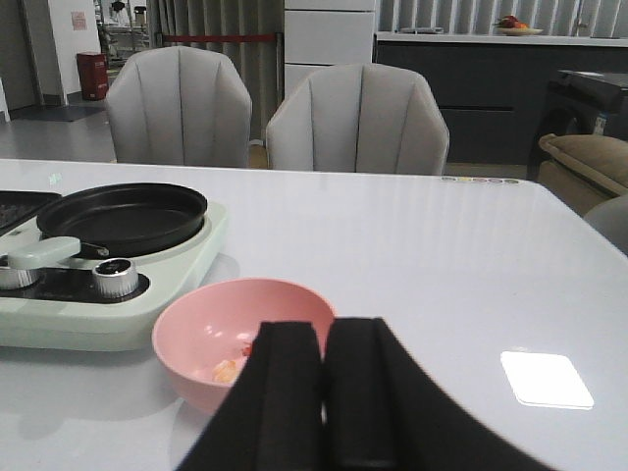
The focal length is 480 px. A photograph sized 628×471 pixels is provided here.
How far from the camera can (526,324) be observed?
0.466 metres

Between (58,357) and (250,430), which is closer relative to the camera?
(250,430)

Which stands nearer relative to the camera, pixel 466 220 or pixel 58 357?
pixel 58 357

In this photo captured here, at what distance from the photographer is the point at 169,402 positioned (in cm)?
36.1

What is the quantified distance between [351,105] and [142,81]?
0.807m

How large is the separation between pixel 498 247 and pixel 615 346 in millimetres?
204

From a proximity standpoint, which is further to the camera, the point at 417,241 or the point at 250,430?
the point at 417,241

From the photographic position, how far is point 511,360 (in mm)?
415

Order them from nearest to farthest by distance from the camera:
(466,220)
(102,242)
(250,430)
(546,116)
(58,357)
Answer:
1. (250,430)
2. (58,357)
3. (102,242)
4. (466,220)
5. (546,116)

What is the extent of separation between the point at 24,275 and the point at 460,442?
0.407 meters

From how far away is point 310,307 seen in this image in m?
0.394

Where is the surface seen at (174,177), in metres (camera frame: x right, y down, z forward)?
(-0.244, -0.084, 0.862)

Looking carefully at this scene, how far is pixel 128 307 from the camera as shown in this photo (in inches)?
14.54

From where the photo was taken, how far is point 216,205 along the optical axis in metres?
0.575

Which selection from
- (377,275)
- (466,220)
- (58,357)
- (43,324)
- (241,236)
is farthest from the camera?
(466,220)

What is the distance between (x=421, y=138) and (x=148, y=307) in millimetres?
1005

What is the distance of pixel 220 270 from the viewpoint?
54.8cm

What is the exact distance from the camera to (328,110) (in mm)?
1340

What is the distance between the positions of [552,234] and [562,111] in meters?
1.527

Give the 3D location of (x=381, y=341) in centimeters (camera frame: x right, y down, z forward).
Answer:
(1.5, 2.5, 10.1)

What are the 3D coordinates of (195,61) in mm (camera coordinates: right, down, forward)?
(-418, -588, 1755)

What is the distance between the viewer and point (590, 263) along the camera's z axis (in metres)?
0.588

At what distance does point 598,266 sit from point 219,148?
55.90 inches
